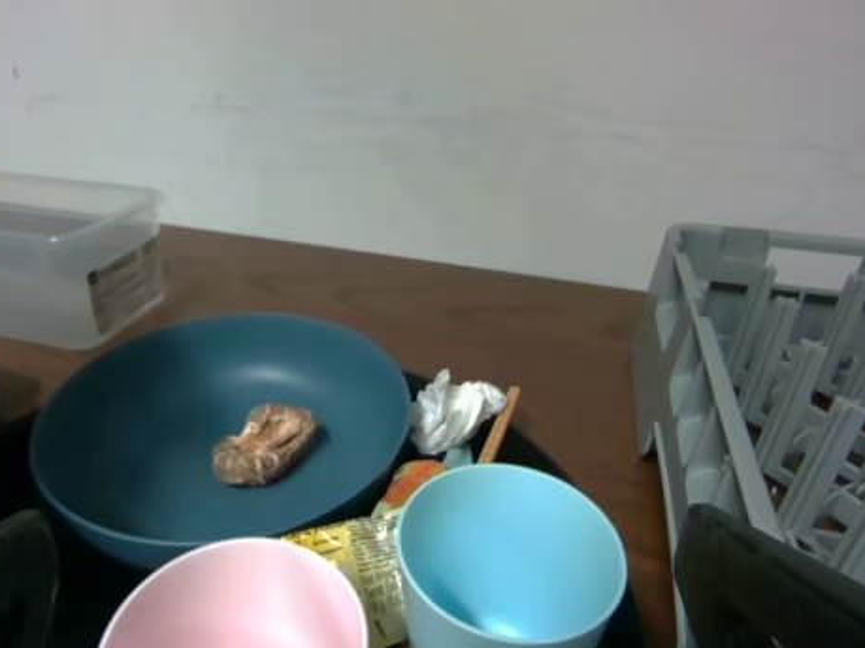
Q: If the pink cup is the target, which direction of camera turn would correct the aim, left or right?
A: left
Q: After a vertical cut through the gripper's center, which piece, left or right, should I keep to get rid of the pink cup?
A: right
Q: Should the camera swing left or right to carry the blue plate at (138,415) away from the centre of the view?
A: right
